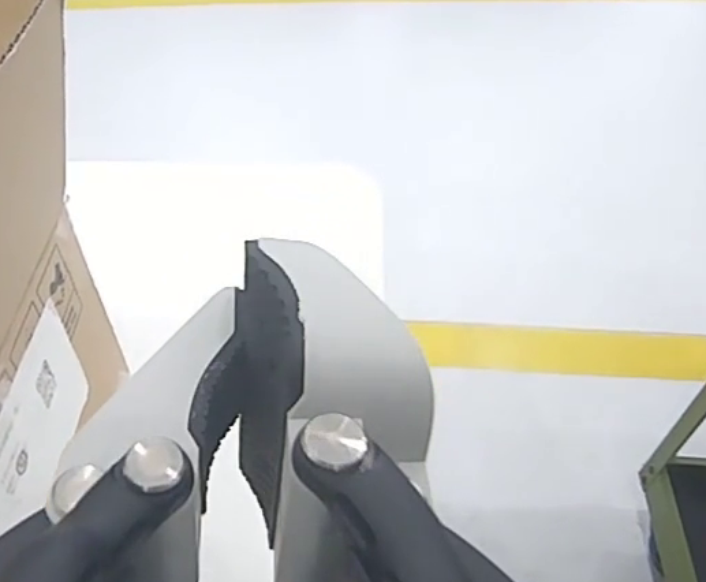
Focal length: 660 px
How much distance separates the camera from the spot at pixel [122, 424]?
approximately 9.3 centimeters
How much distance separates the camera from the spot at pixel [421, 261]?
approximately 137.7 centimeters
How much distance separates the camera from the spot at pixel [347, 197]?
approximately 55.3 centimeters
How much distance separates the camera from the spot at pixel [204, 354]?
approximately 10.9 centimeters
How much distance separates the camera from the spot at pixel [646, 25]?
approximately 207.9 centimeters
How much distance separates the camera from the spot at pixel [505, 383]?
approximately 119.2 centimeters
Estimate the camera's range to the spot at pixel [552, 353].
approximately 124.3 centimeters
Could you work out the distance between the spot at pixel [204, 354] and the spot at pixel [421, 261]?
approximately 127.8 centimeters
